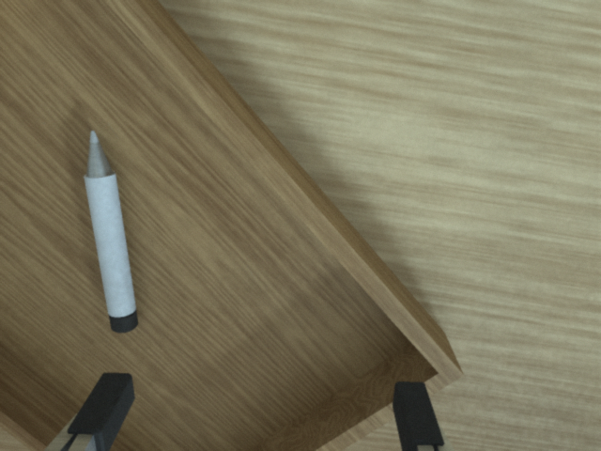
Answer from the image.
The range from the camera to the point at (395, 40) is 18 cm.
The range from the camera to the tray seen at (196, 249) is 21 cm.
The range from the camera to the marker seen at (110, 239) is 20 cm.
